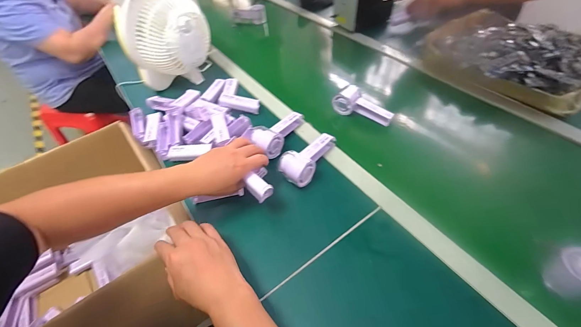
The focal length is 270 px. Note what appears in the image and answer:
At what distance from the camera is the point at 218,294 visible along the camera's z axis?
349 millimetres

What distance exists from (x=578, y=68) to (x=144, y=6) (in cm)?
102.9

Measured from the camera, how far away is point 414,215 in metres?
0.50

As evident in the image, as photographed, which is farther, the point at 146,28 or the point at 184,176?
the point at 146,28

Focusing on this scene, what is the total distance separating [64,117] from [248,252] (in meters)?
1.34

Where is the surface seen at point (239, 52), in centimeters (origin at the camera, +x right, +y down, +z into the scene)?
(-27.1, -58.7, 143.8)

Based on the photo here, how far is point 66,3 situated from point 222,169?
1331 millimetres

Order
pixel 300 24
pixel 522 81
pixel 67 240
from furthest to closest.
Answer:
pixel 300 24, pixel 522 81, pixel 67 240

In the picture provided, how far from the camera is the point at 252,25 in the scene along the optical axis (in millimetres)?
1110

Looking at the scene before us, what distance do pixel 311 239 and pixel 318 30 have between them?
3.423 ft

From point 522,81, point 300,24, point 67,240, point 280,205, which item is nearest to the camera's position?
point 67,240

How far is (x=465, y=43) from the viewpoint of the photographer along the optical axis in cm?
74.5

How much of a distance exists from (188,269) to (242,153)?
0.694ft

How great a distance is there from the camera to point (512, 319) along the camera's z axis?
371 mm

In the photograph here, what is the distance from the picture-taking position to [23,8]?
94.0cm

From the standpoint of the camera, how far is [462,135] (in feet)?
7.73

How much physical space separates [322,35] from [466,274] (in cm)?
110.4

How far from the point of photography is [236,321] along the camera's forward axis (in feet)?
1.09

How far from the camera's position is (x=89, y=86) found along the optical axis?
122.3cm

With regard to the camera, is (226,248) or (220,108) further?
(220,108)

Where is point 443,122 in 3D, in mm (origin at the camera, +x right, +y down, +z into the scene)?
(1333, -359, 2376)

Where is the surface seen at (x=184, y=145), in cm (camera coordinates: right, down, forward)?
(-24.8, -4.3, 63.3)

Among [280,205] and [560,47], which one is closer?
[280,205]
